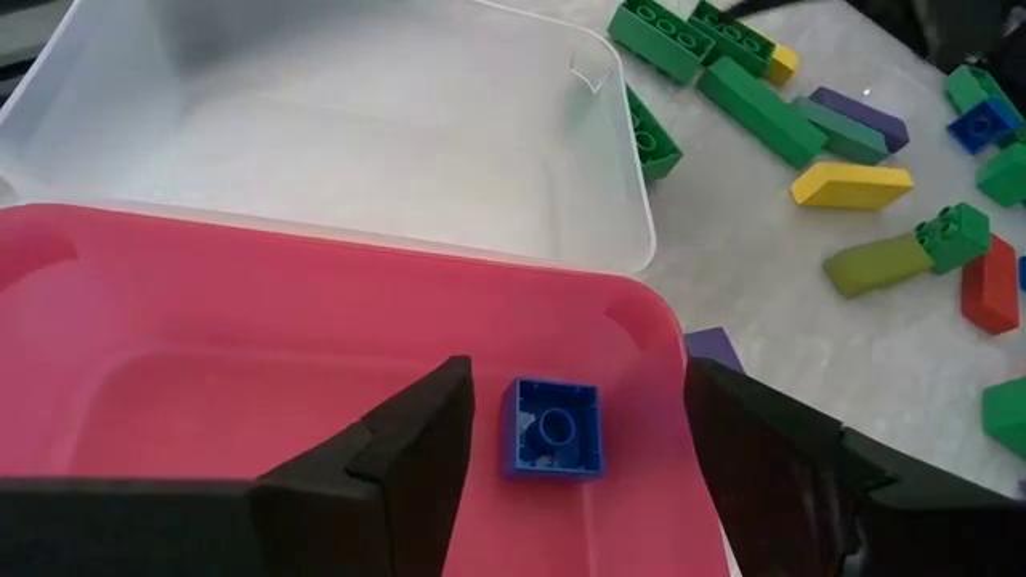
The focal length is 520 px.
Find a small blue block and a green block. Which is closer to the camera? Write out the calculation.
Small blue block: pixel (550, 409), depth ≈ 18.3 cm
Green block: pixel (746, 98), depth ≈ 34.1 cm
Compare the depths: 18.3 < 34.1
Answer: small blue block
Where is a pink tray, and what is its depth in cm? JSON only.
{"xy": [204, 342], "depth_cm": 17.8}
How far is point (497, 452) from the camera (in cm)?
19.5
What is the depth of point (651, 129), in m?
0.282
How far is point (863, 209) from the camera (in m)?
0.342
